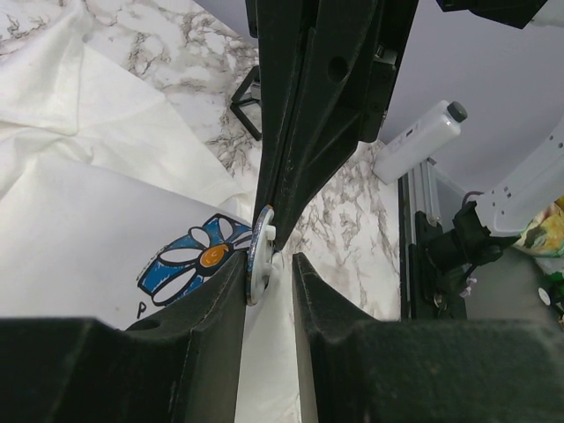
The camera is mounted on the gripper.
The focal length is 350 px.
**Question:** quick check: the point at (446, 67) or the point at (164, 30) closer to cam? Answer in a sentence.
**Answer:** The point at (164, 30) is closest.

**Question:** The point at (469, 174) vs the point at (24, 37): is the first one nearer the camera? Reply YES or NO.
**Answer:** NO

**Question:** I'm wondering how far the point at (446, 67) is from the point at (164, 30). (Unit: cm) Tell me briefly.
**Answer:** approx 52.2 cm

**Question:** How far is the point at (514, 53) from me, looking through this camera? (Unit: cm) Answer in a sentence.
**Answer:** It's roughly 62.3 cm from the lens.

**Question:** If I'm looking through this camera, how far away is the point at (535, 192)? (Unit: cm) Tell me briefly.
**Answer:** Maybe 43.5 cm.

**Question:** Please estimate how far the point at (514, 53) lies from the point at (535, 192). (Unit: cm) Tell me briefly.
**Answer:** Best guess: 34.1 cm.

